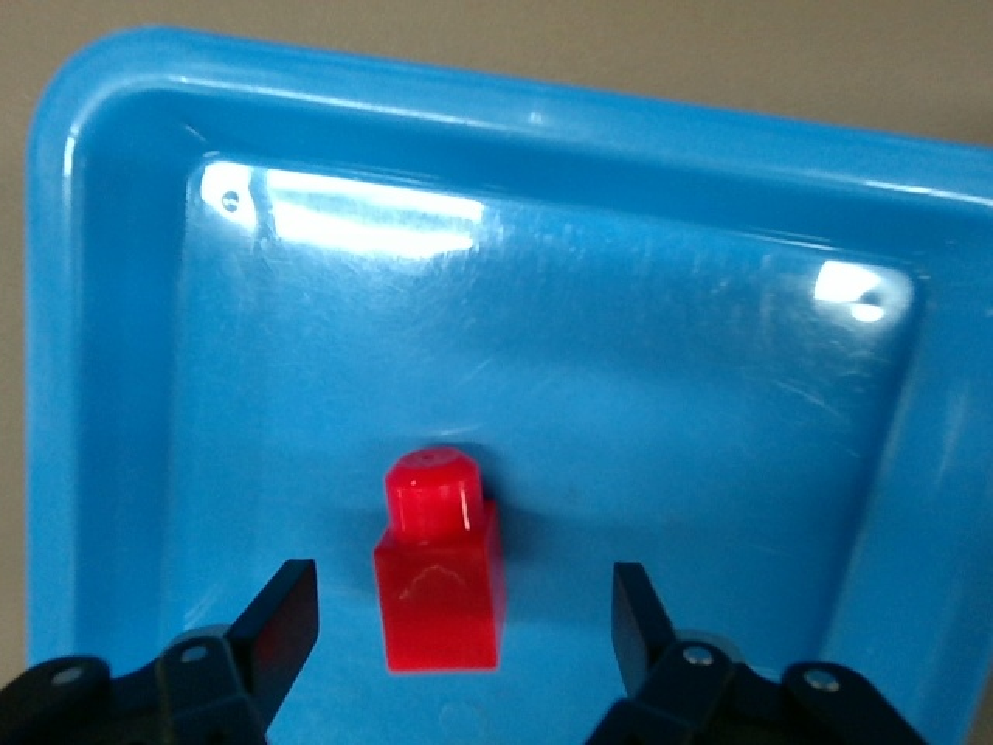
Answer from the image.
Looking through the wrist camera, the vertical separation between the gripper's forward line and the red block at (439, 565) is 1.4 cm up.
Distance from the fingertips to the blue tray at (698, 329): 10.2 cm.
With respect to the gripper tips, the lateral displacement of the red block at (439, 565) is 0.6 cm to the left.
